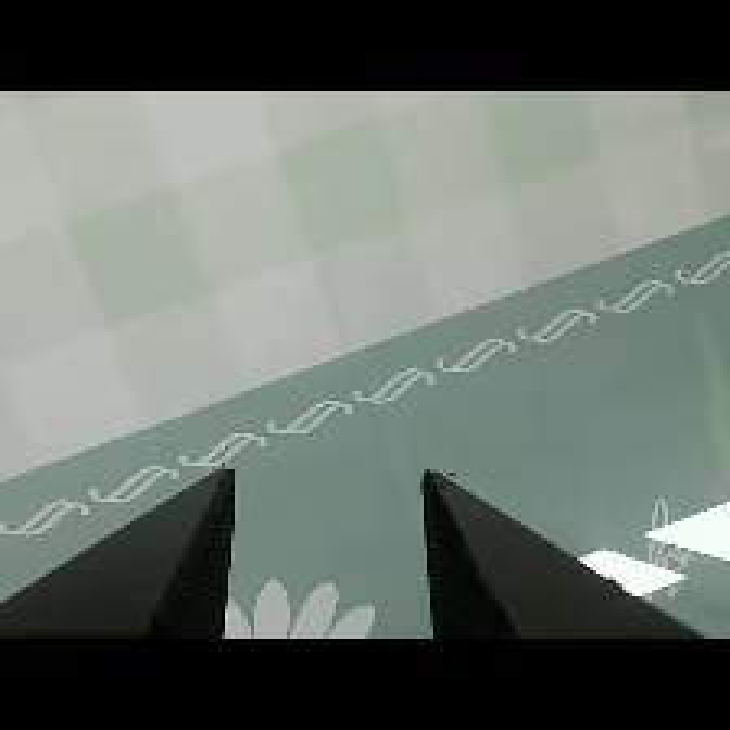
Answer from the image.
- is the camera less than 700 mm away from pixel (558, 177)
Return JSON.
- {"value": true}
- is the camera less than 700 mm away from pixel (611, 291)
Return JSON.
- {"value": true}
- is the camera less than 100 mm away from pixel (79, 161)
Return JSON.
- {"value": false}
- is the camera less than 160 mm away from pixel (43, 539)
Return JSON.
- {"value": false}
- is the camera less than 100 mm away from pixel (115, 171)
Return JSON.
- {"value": false}
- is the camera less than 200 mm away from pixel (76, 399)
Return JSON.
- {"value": false}
